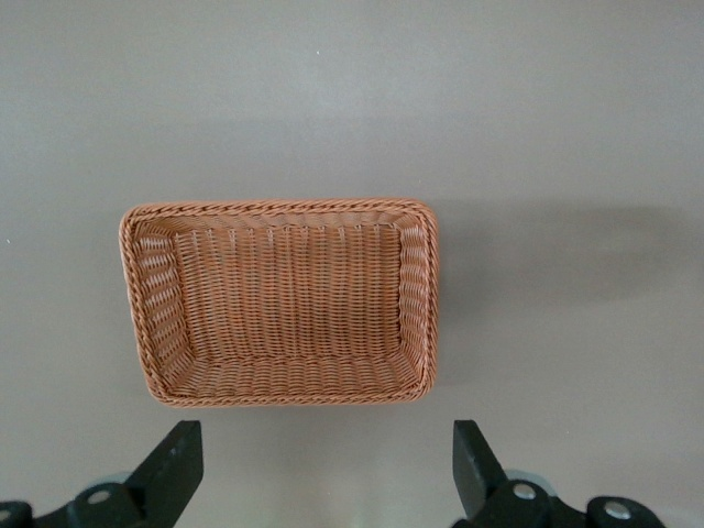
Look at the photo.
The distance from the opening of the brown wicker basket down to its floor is 0.058 metres.
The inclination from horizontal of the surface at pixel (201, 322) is 1°.
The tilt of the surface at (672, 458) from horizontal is 0°.
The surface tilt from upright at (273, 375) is 20°.
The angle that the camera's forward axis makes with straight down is 14°.
